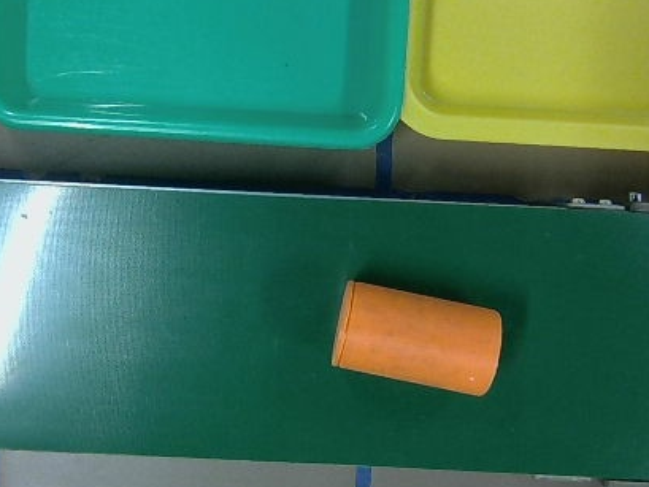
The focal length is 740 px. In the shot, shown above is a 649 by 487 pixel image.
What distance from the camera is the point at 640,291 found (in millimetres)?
405

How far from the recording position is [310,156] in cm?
46.4

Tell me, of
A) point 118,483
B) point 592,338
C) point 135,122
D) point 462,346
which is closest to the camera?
point 462,346

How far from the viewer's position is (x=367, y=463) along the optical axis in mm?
414

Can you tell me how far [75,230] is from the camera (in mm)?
403

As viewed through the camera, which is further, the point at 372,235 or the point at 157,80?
the point at 157,80

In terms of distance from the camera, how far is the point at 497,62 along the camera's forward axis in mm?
456

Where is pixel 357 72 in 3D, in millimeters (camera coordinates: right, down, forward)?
(20, -103, 447)

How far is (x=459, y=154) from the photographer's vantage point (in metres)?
0.464

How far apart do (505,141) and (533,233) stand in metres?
0.064

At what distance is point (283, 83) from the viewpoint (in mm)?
454

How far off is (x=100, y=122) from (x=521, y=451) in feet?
1.006

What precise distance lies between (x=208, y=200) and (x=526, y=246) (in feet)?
0.573

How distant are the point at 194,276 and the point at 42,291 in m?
0.085

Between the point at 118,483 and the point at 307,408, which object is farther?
the point at 118,483

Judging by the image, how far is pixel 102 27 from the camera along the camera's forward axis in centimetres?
45.3

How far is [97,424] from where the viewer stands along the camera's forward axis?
16.27 inches

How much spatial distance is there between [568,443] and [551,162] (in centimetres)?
17.1

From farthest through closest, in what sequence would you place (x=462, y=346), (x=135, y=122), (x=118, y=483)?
(x=118, y=483) > (x=135, y=122) > (x=462, y=346)

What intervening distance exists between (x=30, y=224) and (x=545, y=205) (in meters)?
0.283

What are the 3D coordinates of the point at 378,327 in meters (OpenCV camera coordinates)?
(0.028, 0.043, 0.378)

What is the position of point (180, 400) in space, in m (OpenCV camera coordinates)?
(-0.081, 0.088, 0.412)

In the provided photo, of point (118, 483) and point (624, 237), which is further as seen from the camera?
point (118, 483)
